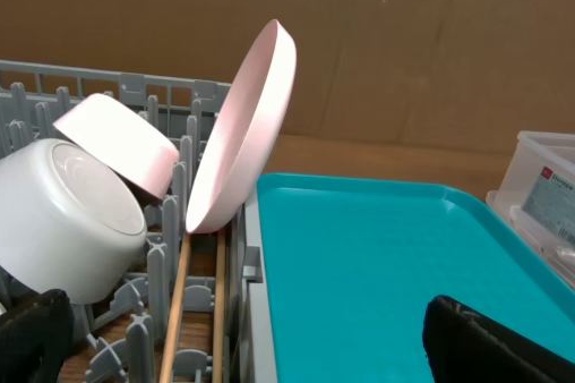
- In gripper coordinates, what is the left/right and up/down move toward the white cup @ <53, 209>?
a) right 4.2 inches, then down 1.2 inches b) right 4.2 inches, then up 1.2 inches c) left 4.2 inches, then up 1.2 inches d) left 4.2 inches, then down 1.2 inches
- d
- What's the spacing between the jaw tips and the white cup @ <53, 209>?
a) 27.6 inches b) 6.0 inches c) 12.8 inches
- b
